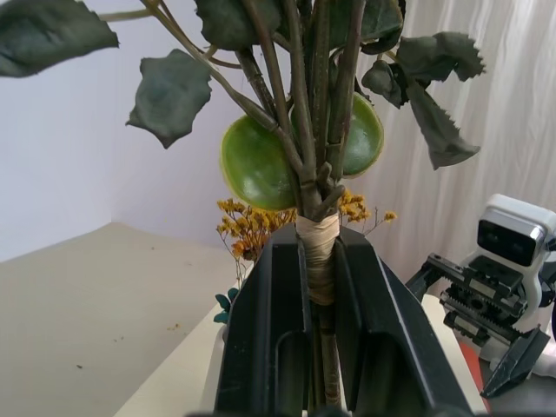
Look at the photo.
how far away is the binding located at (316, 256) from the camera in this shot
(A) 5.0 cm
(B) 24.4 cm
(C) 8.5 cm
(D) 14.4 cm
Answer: (C) 8.5 cm
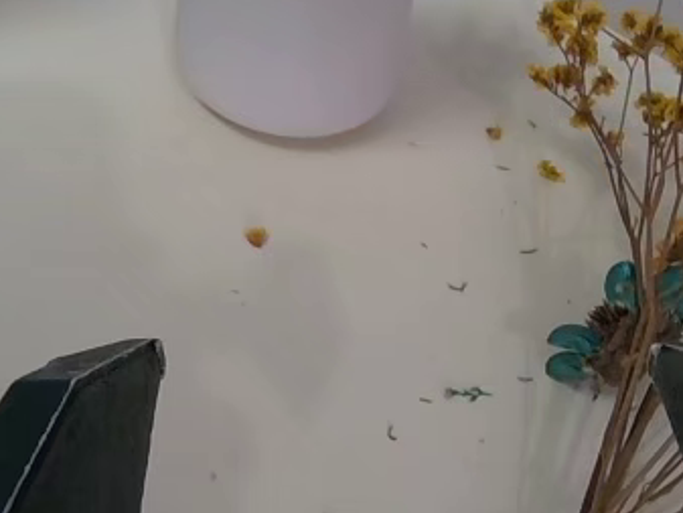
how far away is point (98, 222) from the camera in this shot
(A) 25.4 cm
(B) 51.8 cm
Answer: (A) 25.4 cm
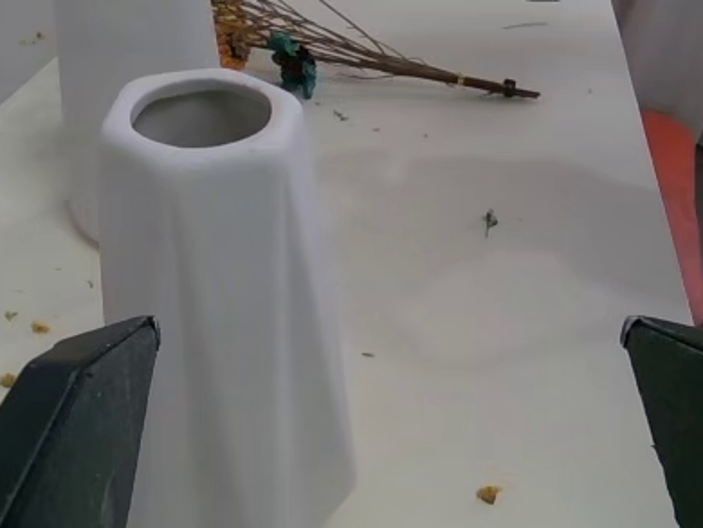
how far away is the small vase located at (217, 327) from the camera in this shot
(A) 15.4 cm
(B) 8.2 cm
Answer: (A) 15.4 cm
